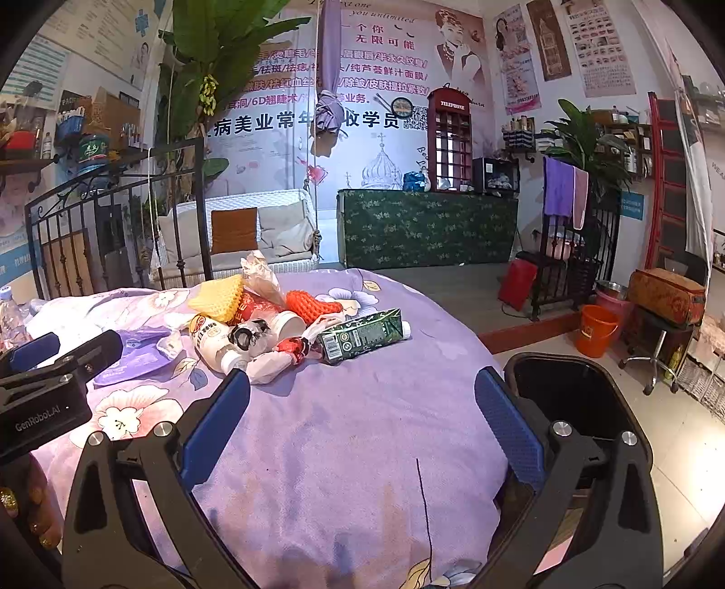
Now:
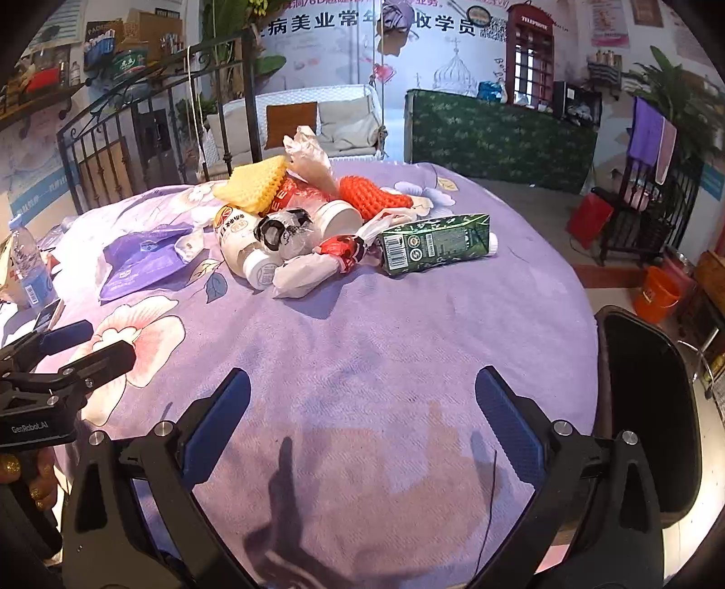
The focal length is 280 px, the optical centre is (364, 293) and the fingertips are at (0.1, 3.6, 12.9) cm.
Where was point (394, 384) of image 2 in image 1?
[341, 430]
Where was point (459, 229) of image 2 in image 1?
[377, 323]
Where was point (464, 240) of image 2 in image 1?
[382, 331]
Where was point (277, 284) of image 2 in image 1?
[250, 374]
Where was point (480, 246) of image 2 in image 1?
[396, 333]
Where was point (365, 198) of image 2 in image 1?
[306, 308]
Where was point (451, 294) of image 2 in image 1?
[377, 371]
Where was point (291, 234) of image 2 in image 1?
[257, 338]
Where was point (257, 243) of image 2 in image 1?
[230, 345]
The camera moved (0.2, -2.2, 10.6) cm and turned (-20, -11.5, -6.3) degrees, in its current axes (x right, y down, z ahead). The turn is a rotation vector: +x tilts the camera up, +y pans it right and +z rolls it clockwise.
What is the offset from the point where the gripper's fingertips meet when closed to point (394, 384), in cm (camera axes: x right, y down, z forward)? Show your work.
Match in image 1: (341, 430)
Lens distortion: too large to triangulate
Depth by eye ≈ 18.8 cm
Right of the camera ≈ 2.1 cm
Down from the camera ≈ 6.3 cm
Offset = (right, down, depth) - fingertips = (2.1, 6.3, 18.8) - (0.1, 3.6, 12.9) = (2.0, 2.7, 5.9) cm
Between the fingers? no
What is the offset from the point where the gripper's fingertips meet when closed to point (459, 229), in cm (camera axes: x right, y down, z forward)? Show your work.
Match in image 1: (377, 323)
Lens distortion: too large to triangulate
Depth by eye ≈ 28.8 cm
Right of the camera ≈ 10.3 cm
Down from the camera ≈ -7.1 cm
Offset = (right, down, depth) - fingertips = (10.3, -7.1, 28.8) - (0.1, 3.6, 12.9) = (10.2, -10.7, 15.9) cm
Between the fingers? no
